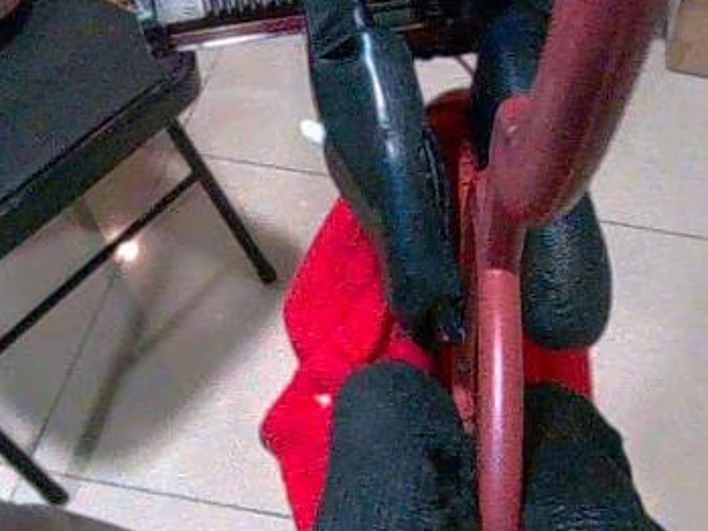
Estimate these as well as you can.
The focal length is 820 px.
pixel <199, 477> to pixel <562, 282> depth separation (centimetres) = 84.2
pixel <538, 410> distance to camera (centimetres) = 7.8
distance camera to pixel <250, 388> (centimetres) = 102.6
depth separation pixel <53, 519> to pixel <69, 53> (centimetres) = 48.8
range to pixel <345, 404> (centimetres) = 8.1
